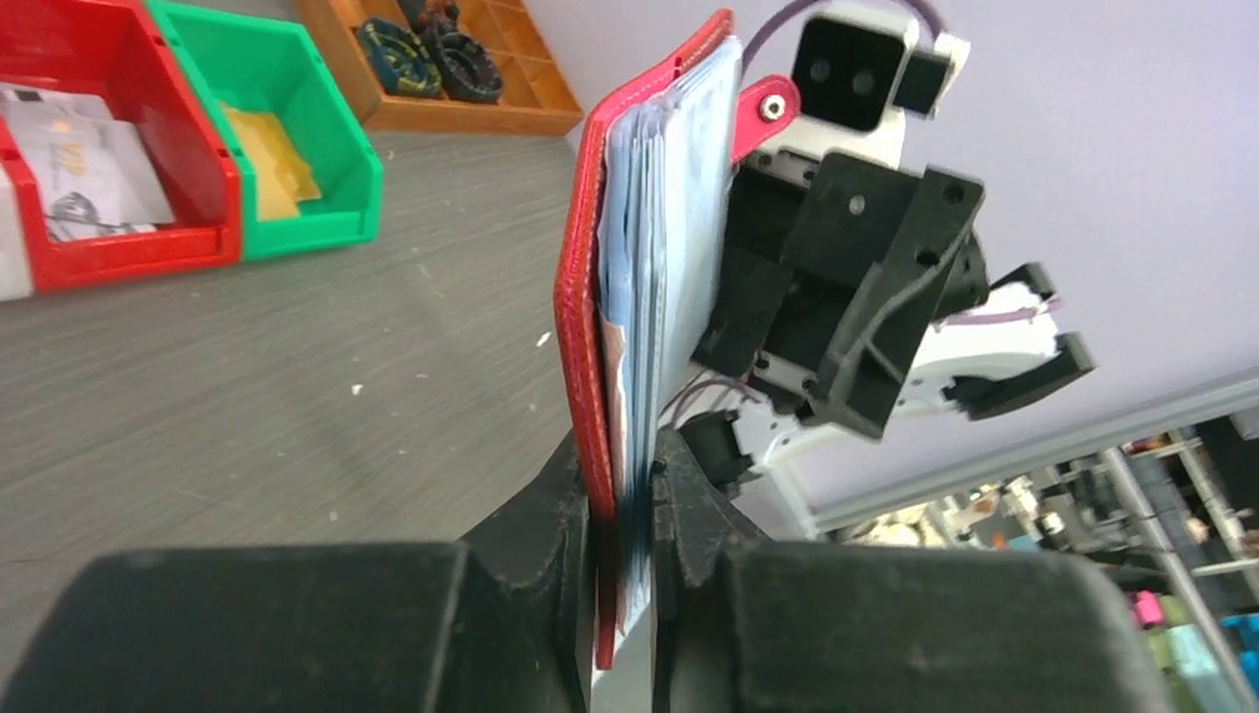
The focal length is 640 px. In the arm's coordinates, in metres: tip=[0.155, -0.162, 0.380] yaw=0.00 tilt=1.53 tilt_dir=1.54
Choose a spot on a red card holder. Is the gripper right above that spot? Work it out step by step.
Red card holder: pixel (575, 275)
Spot straight below the gripper: (166, 672)
Offset right in the picture ≈ -0.044 m (measured parallel to the ground, though from here the point appears right of the landing spot)
Offset up in the picture ≈ -0.003 m
Picture right, in the arm's axes = (cos(yaw), sin(yaw)) = (cos(0.00), sin(0.00)) = (1.000, 0.000)
Picture up, in the arm's axes = (-sin(yaw), cos(yaw)) = (0.000, 1.000)
Move = offset right × picture right + offset up × picture up = -0.044 × (1.000, 0.000) + (-0.003) × (0.000, 1.000) = (-0.044, -0.003) m
Goal = tip + move = (0.155, -0.162) + (-0.044, -0.003) = (0.111, -0.165) m
Distance to move = √((-0.044)² + (-0.003)²) = 0.044 m
Lined up (within 0.02 m)? 0.044 ≥ 0.02, so no
